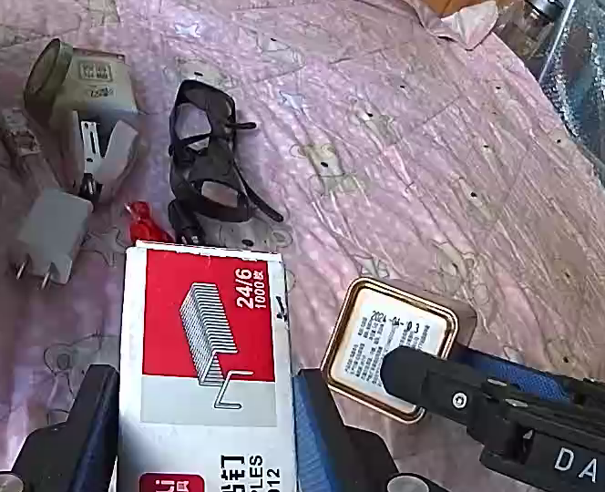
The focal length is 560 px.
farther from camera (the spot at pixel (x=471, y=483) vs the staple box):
spot at pixel (x=471, y=483)
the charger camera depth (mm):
247
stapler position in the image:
(x=99, y=157)
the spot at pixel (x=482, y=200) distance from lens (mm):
528
